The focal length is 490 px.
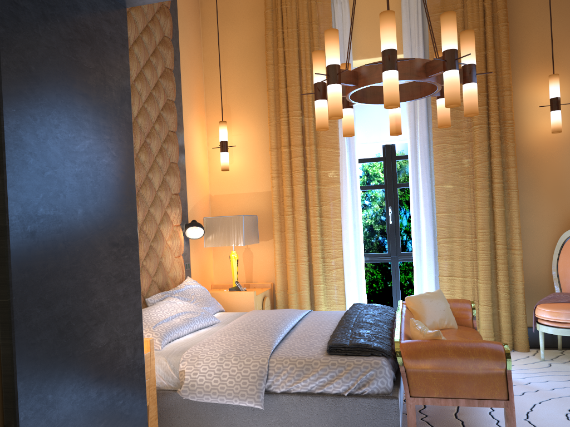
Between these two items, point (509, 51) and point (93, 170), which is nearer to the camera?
point (93, 170)

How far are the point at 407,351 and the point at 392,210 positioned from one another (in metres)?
2.72

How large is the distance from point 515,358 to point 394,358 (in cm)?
199

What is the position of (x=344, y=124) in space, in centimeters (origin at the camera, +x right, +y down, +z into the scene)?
(44, -73, 363)

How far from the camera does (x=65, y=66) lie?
1403 millimetres

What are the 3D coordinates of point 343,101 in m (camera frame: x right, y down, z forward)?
(0.43, -0.90, 3.63)

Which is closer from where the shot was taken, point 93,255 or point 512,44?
point 93,255

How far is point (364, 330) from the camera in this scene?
10.5 feet

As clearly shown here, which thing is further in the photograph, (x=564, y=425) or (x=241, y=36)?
(x=241, y=36)

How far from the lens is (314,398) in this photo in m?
2.81

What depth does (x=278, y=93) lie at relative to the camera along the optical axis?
523cm

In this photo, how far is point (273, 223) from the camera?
206 inches

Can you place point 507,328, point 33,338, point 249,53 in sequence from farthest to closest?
point 249,53 → point 507,328 → point 33,338

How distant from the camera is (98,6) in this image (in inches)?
61.9

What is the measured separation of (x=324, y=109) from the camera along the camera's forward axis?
10.9ft

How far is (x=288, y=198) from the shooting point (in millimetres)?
5145

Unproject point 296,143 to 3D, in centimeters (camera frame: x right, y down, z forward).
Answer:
(12, -83, 512)

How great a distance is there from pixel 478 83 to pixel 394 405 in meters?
3.30

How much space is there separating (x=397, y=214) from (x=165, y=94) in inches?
106

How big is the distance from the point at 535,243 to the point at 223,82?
12.0 ft

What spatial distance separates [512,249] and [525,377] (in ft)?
4.13

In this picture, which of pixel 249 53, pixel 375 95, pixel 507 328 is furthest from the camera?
pixel 249 53

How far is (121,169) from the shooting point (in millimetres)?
1648
